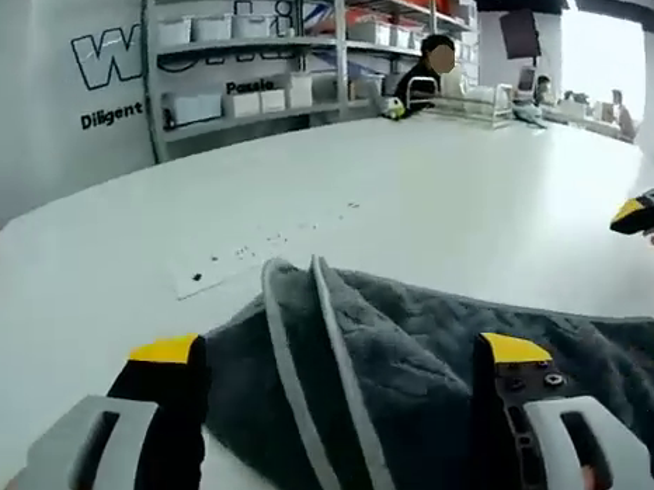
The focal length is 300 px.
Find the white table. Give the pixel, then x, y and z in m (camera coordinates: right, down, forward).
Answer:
(445, 188), at (0.189, -0.086, 0.441)

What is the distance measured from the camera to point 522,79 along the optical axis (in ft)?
5.374

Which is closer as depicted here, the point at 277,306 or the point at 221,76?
the point at 277,306

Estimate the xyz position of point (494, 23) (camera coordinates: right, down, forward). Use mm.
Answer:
(3236, -4147, 3817)

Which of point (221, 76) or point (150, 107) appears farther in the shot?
point (221, 76)

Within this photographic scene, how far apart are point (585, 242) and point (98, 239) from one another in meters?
0.680

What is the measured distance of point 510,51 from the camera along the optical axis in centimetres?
162.2

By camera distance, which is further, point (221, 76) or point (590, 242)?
point (221, 76)

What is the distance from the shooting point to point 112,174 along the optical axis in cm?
186.7

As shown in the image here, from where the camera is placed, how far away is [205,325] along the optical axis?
0.736ft

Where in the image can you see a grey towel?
(445, 364)

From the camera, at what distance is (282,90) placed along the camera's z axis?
2198mm

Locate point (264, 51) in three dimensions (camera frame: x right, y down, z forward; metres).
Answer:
(-0.593, -1.743, 2.253)

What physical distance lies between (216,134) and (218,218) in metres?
2.219

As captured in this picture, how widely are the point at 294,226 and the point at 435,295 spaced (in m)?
0.198

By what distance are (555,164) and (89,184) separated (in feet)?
8.936

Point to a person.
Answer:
(425, 83)

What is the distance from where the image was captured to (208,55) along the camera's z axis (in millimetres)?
1939

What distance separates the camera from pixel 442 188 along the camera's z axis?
44.2 cm

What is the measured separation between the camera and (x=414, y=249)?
30.4 cm
